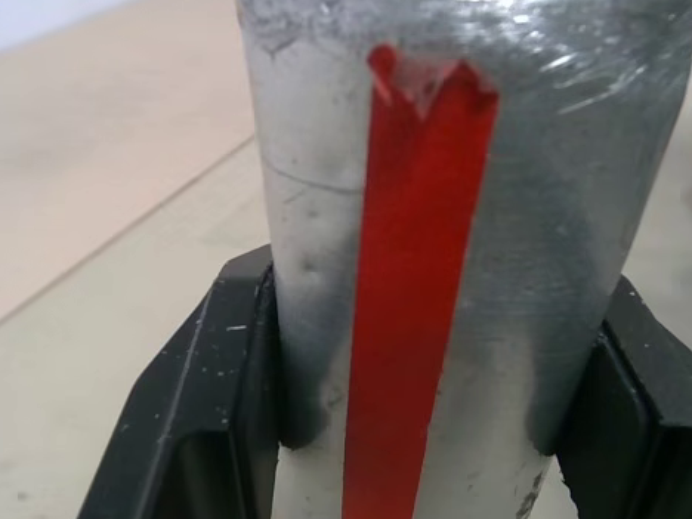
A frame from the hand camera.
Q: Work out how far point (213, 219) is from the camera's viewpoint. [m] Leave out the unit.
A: 0.281
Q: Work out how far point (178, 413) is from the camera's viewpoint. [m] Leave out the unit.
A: 0.061
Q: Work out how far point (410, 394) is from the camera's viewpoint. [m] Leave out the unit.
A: 0.065
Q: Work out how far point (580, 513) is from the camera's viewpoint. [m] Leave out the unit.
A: 0.077
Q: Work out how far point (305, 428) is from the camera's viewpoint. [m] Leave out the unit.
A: 0.079
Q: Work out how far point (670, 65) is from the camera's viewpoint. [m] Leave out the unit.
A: 0.055
